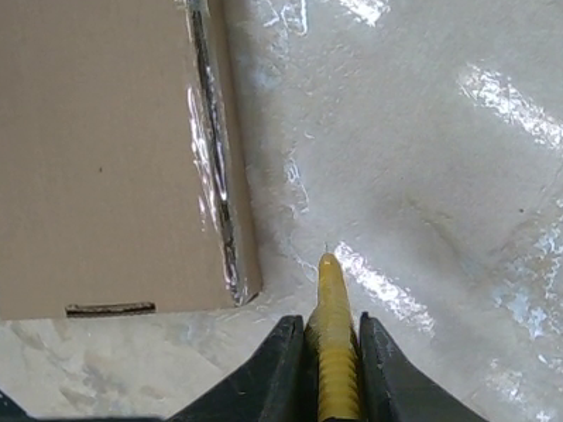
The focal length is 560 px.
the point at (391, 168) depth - 248 millimeters.
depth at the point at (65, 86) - 261 millimeters.
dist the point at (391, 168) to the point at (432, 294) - 60 millimeters.
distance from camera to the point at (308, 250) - 265 millimeters.
